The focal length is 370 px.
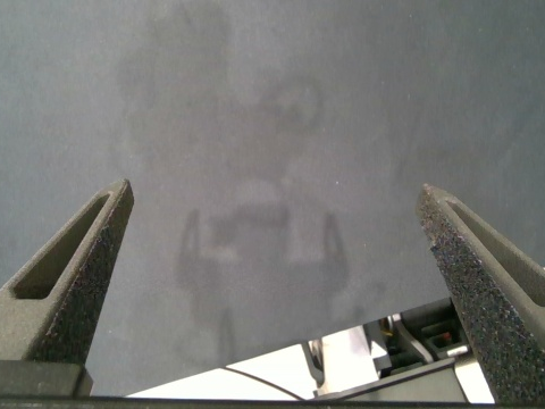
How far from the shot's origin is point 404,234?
0.991 ft

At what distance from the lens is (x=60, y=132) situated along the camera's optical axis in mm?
276

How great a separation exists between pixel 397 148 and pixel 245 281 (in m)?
0.160

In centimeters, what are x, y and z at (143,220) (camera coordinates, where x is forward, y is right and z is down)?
(28.5, -10.2, 1.3)

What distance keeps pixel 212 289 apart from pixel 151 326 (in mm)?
58

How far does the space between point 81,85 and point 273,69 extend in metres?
0.151

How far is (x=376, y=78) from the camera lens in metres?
0.296

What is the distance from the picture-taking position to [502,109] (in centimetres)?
30.6

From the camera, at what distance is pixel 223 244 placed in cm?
29.1

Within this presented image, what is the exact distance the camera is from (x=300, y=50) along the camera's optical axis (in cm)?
29.0

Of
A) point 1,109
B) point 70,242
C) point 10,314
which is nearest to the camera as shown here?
point 10,314

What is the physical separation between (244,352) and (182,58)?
0.782ft

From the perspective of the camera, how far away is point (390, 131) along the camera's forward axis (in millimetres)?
298

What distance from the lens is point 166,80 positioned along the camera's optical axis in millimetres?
282

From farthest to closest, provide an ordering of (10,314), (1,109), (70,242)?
(1,109), (70,242), (10,314)

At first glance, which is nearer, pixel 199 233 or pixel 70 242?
pixel 70 242

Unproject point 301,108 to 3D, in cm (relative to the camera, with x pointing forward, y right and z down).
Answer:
(29.2, 2.2, -7.5)

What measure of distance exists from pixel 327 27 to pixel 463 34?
0.355 ft

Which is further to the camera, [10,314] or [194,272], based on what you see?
[194,272]

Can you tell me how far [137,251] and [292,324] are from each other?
0.447ft

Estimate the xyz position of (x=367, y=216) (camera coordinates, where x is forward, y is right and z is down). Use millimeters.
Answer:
(299, 74, 10)

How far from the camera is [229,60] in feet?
0.937
